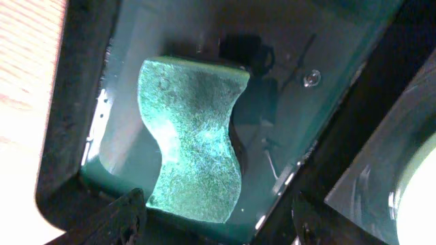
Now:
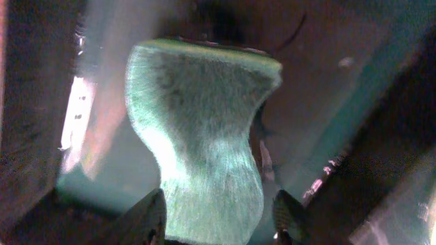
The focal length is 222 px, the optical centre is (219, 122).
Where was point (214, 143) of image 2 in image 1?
[199, 134]
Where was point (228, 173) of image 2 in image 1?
[211, 159]
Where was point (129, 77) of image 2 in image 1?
[139, 83]
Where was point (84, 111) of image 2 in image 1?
[105, 112]
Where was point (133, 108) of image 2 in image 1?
[141, 106]
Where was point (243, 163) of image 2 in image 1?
[224, 152]
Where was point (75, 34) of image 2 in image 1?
[106, 52]
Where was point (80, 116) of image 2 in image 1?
[102, 115]
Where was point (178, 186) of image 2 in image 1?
[173, 169]
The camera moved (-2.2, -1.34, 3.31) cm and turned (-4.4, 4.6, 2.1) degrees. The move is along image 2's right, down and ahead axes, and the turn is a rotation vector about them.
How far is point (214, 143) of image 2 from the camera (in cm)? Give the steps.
In image 1: (199, 134)
Lens distortion: small
Without the rotation = (199, 134) rotated by (4.4, -4.6, -2.1) degrees = (181, 118)
Shift in x = 181 − 214 = -33 px
Pixels from centre = 181 − 219 = -38 px
Depth = (focal length × move right − pixels from centre × move ahead) / shift = (222 × (-2.2) − (-38) × 3.31) / (-33) = (-488.4 − (-125.78)) / (-33) = -362.62 / (-33) = 11.0 cm
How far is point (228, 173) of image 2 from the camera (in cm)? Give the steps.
In image 1: (211, 159)
Lens distortion: small
Without the rotation = (211, 159) rotated by (4.4, -4.6, -2.1) degrees = (194, 142)
Shift in x = 194 − 228 = -34 px
Pixels from centre = 194 − 219 = -25 px
Depth = (focal length × move right − pixels from centre × move ahead) / shift = (222 × (-2.2) − (-25) × 3.31) / (-34) = (-488.4 − (-82.75)) / (-34) = -405.65 / (-34) = 11.9 cm
